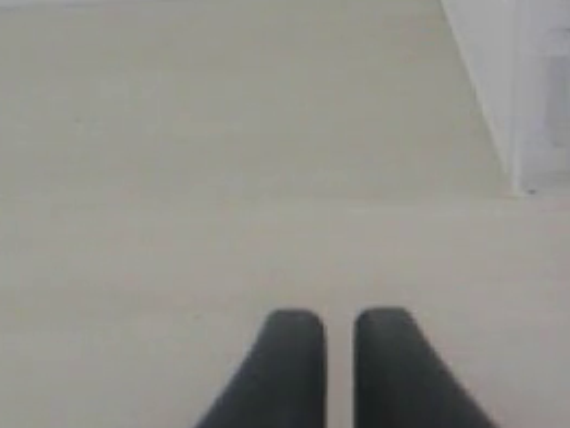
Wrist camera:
Prompt: Find the depth of the spot at (215, 46). [centimeters]
Response: Somewhere near 62.2 centimetres.

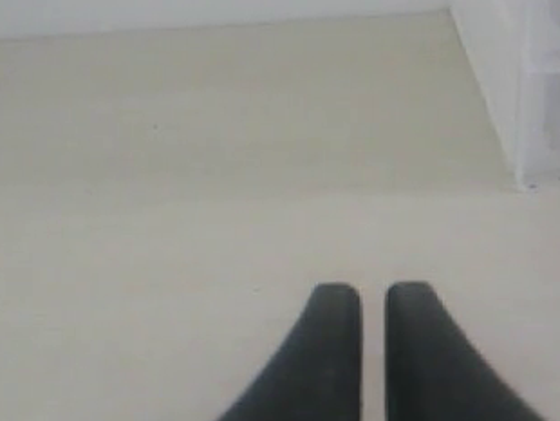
Prompt: Find the depth of the spot at (369, 170). [centimeters]
Response: Somewhere near 50.1 centimetres.

